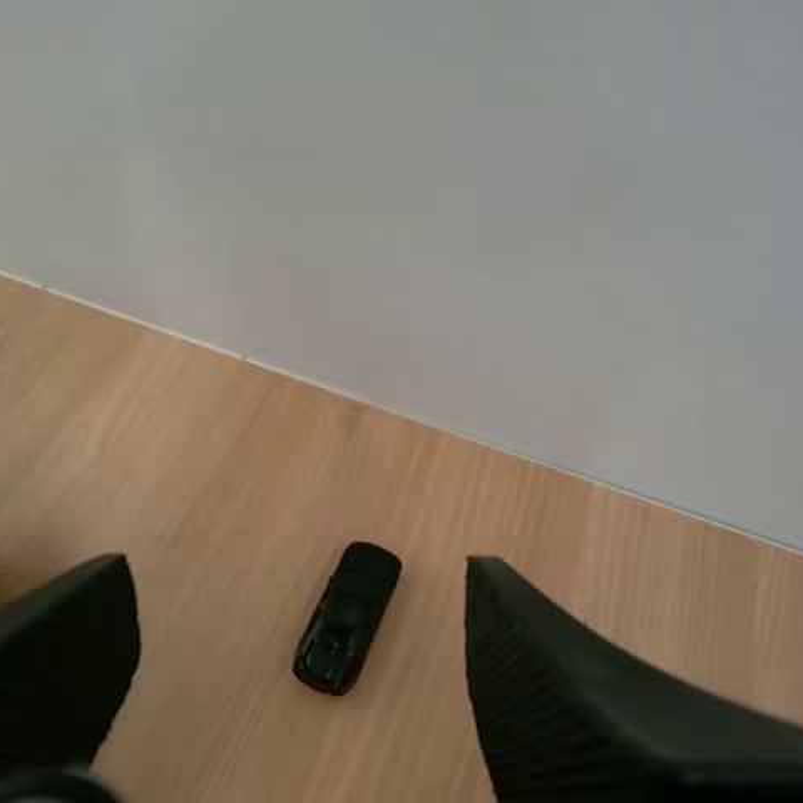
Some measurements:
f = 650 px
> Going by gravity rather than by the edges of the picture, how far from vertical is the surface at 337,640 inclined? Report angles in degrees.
83
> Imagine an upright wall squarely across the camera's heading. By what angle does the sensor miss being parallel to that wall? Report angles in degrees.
54
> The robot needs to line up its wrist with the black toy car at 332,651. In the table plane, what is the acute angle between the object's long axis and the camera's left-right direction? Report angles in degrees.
67
